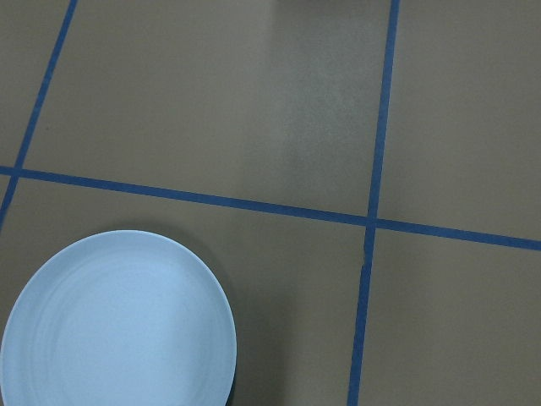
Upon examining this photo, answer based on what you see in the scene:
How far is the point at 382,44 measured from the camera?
18.14 inches

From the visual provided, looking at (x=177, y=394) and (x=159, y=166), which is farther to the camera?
(x=159, y=166)

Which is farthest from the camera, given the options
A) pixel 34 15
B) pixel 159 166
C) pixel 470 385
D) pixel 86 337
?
pixel 34 15

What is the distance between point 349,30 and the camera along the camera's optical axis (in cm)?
46.8

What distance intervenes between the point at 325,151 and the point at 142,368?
0.962ft

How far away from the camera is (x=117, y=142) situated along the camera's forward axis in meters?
0.451

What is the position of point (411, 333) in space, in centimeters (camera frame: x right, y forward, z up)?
(13.7, 38.3, -12.9)

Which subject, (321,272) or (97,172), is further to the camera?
(97,172)

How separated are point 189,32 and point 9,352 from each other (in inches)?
15.81

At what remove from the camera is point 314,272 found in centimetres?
40.3

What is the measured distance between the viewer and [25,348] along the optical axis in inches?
15.28

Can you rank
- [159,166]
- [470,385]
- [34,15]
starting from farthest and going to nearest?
1. [34,15]
2. [159,166]
3. [470,385]

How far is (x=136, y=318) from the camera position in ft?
1.312

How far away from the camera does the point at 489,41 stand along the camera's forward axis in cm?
45.4

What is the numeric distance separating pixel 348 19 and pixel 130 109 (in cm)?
28.3

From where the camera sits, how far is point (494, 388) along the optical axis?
367mm

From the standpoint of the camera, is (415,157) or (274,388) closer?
(274,388)

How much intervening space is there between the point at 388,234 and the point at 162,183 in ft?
0.823

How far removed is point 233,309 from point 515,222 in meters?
0.303

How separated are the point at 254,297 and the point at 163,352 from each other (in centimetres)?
10.5

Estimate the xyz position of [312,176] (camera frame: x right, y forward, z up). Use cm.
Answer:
(4.5, 42.7, 2.8)

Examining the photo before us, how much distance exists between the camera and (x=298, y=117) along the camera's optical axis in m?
0.445

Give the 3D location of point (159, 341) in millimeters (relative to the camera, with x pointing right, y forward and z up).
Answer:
(-113, 394, -141)
